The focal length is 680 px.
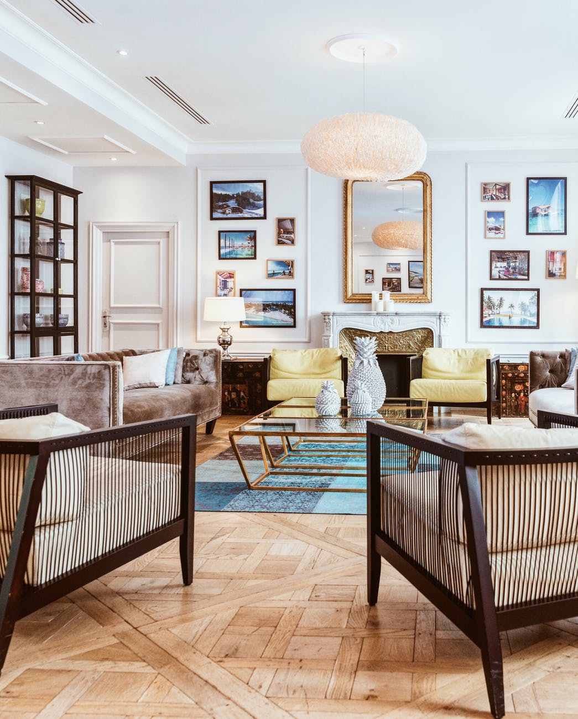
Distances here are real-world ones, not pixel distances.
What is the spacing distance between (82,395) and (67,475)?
7.30ft

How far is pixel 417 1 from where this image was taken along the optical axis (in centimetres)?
429

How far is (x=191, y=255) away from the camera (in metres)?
7.96

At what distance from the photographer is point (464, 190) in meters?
7.59

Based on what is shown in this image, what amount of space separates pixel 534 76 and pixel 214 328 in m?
4.21

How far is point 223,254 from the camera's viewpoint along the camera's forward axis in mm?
7895

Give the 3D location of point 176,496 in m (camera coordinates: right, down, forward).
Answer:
(-0.40, 0.49, 2.45)

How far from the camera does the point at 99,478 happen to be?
207 centimetres

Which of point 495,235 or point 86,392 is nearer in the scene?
point 86,392

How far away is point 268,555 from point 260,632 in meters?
0.75

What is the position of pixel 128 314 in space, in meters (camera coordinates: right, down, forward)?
(-1.91, -0.54, 8.12)

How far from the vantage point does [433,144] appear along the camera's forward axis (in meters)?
7.60

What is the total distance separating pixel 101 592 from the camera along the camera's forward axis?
241 centimetres

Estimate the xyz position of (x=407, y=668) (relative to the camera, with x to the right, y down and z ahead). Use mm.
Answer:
(323, 842, 1854)

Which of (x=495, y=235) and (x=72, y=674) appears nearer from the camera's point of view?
(x=72, y=674)

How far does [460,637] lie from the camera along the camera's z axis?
204cm

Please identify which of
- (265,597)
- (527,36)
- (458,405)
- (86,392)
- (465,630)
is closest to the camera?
(465,630)

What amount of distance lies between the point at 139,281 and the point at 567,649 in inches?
271

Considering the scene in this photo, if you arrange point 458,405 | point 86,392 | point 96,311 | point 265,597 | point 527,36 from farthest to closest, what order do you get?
point 96,311
point 458,405
point 527,36
point 86,392
point 265,597

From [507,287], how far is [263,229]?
2824mm

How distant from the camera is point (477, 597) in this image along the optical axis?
1662mm

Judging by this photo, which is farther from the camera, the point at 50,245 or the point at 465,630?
the point at 50,245

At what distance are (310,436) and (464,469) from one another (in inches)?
87.7
